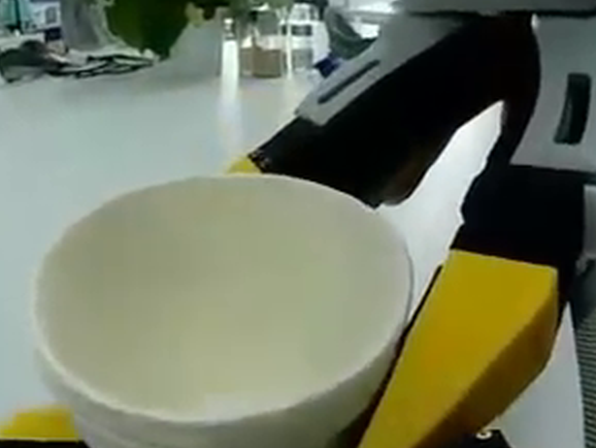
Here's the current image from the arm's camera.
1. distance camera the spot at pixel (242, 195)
0.102 metres
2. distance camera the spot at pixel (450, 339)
0.072 metres
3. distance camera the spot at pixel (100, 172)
0.387 metres
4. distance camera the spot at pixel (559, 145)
0.082 metres
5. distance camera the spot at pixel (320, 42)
0.813 metres
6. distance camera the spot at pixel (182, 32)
0.692 metres
